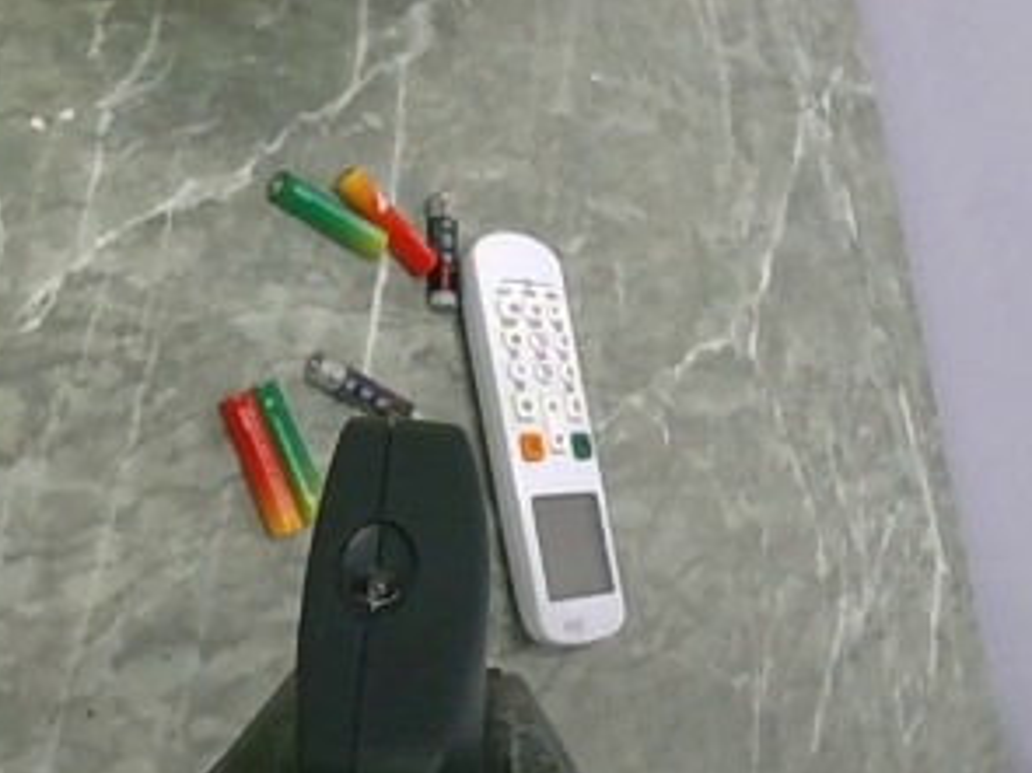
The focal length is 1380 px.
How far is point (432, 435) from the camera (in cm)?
11.4
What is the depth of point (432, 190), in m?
0.488
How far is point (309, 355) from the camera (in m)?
0.431
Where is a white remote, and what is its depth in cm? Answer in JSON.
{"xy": [529, 386], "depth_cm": 47.0}
